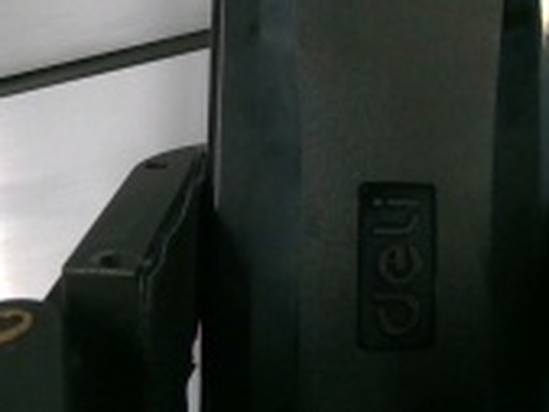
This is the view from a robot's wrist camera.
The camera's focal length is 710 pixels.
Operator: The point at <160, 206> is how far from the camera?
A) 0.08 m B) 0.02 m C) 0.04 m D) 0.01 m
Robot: A) 0.08 m
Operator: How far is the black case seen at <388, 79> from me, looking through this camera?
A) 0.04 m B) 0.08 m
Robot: B) 0.08 m
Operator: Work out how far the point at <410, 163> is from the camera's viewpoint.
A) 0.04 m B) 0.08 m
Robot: B) 0.08 m
